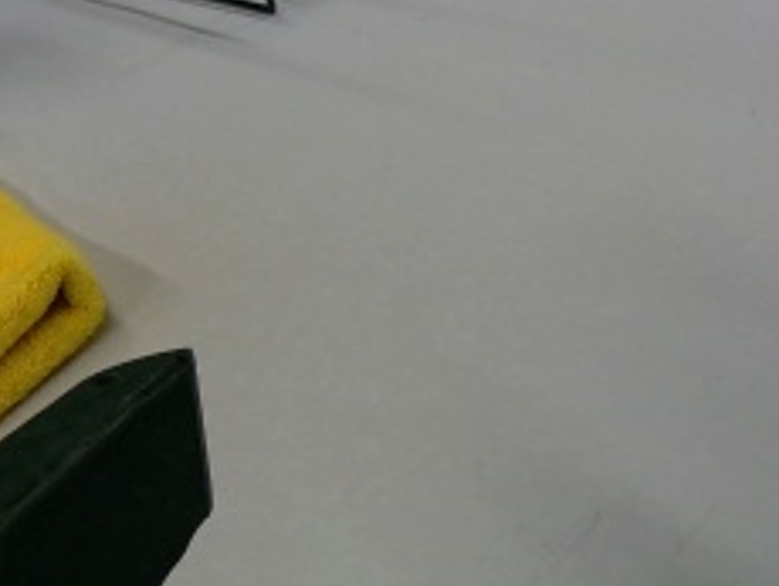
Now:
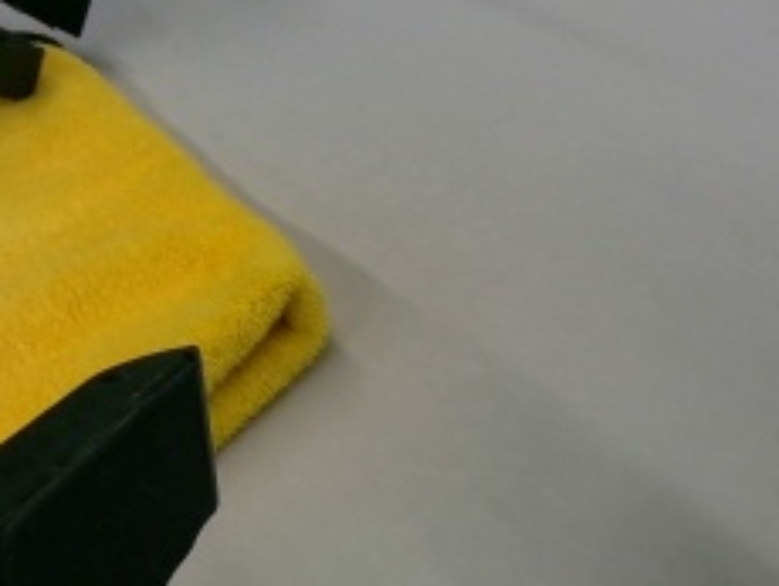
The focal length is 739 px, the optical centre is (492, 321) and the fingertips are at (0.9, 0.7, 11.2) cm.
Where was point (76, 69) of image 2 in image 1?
out of view
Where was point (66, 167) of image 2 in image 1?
out of view
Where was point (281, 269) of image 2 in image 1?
[53, 257]
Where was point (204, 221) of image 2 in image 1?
[12, 240]
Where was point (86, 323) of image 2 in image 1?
out of view
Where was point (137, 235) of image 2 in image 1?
out of view
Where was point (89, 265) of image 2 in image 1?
out of view
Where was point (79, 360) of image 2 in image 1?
out of view
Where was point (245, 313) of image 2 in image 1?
[24, 290]
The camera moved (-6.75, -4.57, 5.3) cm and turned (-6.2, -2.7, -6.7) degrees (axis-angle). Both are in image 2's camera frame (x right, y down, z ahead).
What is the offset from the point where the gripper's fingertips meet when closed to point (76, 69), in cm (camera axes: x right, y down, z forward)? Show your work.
Match in image 1: out of view, so can't triangulate
Depth ≈ 26.1 cm
Right of the camera ≈ -14.9 cm
Down from the camera ≈ -9.0 cm
Offset = (right, down, depth) - fingertips = (-14.9, -9.0, 26.1) - (0.9, 0.7, 11.2) = (-15.8, -9.7, 14.9) cm
Would the fingertips close on that exact spot? no
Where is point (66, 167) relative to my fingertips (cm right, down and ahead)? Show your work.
Match in image 1: out of view, so can't triangulate
Depth ≈ 23.4 cm
Right of the camera = (x - centre x) * depth / focal length = (66 - 492) * 23.4 / 739 = -13.5 cm
Down from the camera = (y - centre y) * depth / focal length = (167 - 321) * 23.4 / 739 = -4.9 cm
Offset = (right, down, depth) - fingertips = (-13.5, -4.9, 23.4) - (0.9, 0.7, 11.2) = (-14.4, -5.6, 12.2) cm
Would the fingertips close on that exact spot? no
